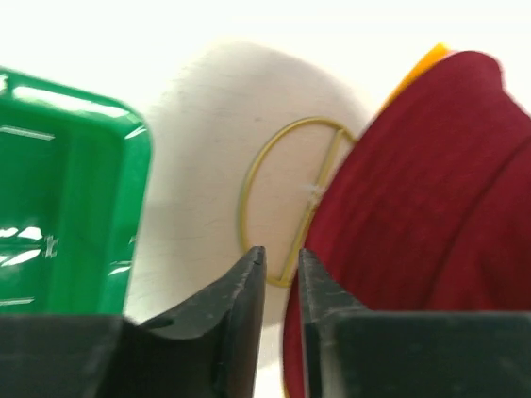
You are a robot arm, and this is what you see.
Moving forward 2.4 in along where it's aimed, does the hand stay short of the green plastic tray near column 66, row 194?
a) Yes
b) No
b
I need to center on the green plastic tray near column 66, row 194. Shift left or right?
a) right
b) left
b
